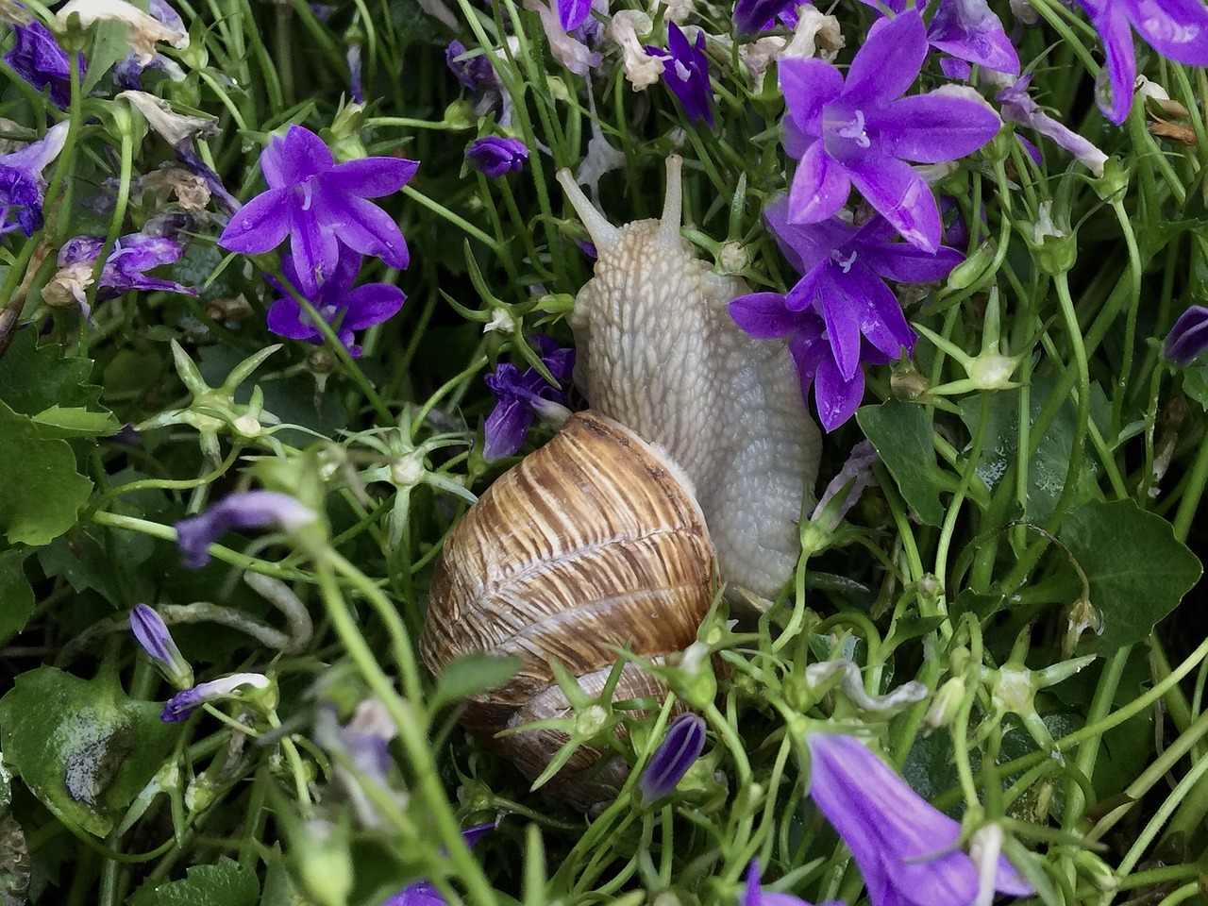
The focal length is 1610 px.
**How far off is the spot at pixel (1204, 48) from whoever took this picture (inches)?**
6.5

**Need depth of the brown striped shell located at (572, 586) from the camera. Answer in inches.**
7.3

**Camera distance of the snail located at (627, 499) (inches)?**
7.5

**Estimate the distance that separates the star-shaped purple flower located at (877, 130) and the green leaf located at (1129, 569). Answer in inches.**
2.2

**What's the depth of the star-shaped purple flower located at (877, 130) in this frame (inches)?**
6.7

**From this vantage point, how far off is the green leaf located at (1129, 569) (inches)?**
7.0

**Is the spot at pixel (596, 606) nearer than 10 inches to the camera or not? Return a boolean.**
true

